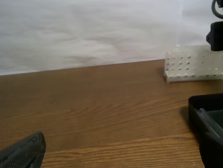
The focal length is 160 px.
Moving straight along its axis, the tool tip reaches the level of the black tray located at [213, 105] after 237 mm.
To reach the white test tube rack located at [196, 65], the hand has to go right.
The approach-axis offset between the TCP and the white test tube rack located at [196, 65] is 383 mm.
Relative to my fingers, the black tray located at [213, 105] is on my right.
